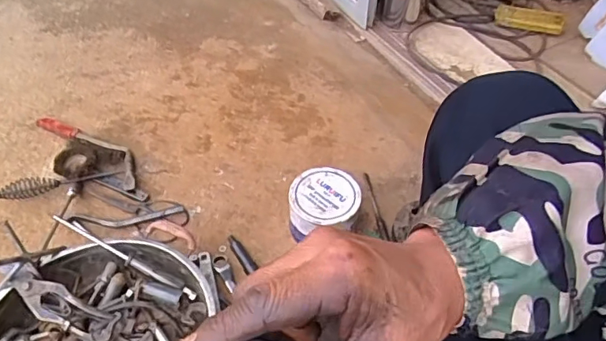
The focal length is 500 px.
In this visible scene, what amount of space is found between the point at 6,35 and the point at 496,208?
1.466 m

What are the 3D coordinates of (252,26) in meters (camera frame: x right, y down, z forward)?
(-0.145, -0.409, 1.417)

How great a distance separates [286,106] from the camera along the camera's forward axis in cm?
116.3

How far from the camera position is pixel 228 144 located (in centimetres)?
107.4

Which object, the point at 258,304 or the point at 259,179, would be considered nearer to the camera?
the point at 258,304

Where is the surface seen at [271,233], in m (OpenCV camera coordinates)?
(-0.060, 0.117, 0.929)

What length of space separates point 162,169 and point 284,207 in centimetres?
26.9

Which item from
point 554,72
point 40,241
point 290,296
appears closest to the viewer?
point 290,296

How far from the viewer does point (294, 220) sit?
865 mm

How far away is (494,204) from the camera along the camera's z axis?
0.284m

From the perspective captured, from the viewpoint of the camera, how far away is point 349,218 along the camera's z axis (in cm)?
84.4

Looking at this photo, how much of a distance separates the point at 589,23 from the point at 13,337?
1574 mm

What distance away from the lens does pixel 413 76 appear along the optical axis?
135.8 centimetres

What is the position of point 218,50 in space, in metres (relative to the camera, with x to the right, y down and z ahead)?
(-0.222, -0.318, 1.318)

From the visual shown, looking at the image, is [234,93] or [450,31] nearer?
[234,93]

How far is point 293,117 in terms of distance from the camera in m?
1.138

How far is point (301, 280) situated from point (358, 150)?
849mm

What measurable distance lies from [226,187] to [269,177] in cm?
9.1

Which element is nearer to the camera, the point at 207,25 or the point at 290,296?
the point at 290,296

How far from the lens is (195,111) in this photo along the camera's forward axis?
1146 millimetres

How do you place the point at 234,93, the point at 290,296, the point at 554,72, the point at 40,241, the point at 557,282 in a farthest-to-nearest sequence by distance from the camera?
1. the point at 554,72
2. the point at 234,93
3. the point at 40,241
4. the point at 557,282
5. the point at 290,296

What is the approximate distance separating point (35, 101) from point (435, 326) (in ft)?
3.852

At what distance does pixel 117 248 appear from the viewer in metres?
0.763
